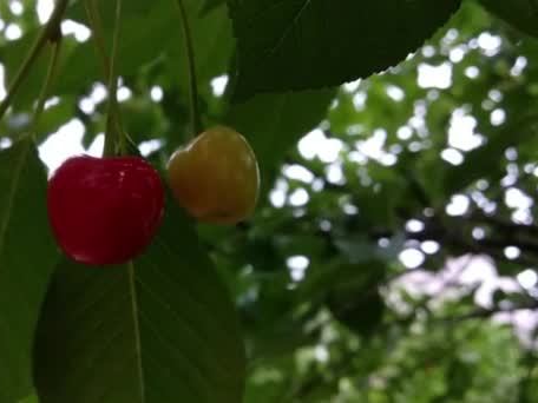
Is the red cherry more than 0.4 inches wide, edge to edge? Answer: yes
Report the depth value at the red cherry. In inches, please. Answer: 8.3
